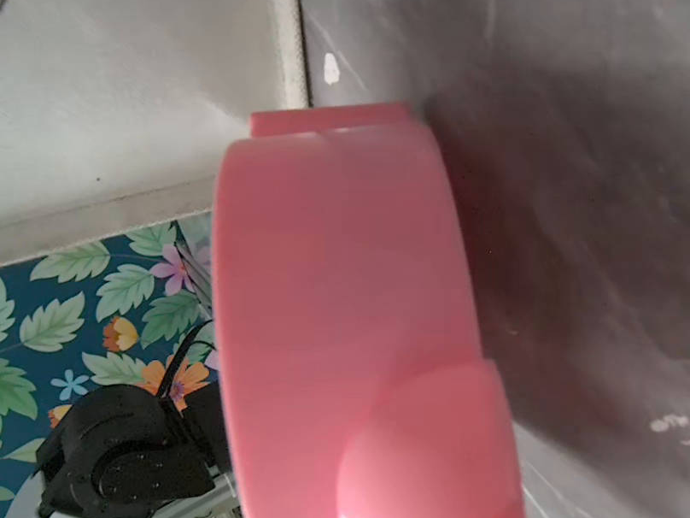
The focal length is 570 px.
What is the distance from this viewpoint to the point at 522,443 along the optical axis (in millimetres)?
170

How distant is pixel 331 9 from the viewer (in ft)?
0.607

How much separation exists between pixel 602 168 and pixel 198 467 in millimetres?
406

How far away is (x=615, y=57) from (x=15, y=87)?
158mm

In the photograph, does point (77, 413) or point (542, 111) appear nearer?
point (542, 111)

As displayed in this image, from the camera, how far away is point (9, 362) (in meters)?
0.748

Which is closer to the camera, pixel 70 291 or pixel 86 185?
pixel 86 185

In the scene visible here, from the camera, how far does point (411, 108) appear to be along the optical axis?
16.2cm

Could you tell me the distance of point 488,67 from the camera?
0.127 metres

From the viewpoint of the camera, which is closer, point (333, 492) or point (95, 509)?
point (333, 492)

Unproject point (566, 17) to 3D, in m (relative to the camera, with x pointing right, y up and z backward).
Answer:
(0.040, 0.041, -0.102)

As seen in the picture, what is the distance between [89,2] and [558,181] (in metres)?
0.132

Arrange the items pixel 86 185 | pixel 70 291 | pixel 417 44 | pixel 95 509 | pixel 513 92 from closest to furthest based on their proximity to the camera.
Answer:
pixel 513 92 → pixel 417 44 → pixel 86 185 → pixel 95 509 → pixel 70 291

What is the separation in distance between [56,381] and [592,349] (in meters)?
0.758

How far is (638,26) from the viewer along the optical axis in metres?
0.088

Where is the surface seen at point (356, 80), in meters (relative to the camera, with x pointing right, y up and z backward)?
(0.006, 0.050, -0.187)

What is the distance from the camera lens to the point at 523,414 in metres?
0.162

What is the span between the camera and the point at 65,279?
75.0 cm

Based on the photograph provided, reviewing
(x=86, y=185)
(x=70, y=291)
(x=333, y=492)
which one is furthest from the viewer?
(x=70, y=291)

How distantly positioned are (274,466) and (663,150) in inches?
3.30

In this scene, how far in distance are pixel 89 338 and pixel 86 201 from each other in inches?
23.72

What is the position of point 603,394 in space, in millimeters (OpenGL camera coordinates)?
(62, -30, -125)

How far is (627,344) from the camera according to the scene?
0.113 meters
